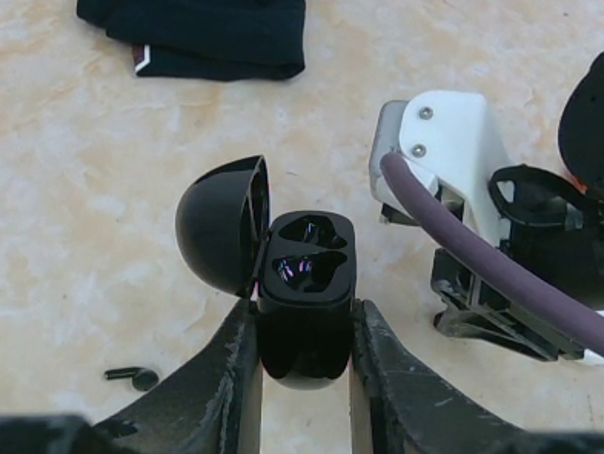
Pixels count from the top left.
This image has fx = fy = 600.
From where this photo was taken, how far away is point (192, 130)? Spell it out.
eighteen inches
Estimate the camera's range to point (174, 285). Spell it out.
sixteen inches
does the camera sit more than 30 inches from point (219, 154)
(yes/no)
no
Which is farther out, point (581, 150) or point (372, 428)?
point (581, 150)
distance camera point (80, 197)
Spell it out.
sixteen inches
